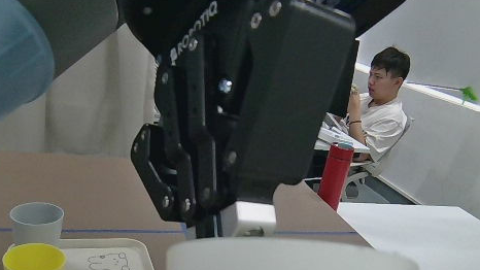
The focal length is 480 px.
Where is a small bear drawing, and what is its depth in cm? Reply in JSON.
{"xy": [111, 262], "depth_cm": 79.5}
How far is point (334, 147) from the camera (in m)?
1.254
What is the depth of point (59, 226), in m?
0.731
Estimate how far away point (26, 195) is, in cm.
96.1
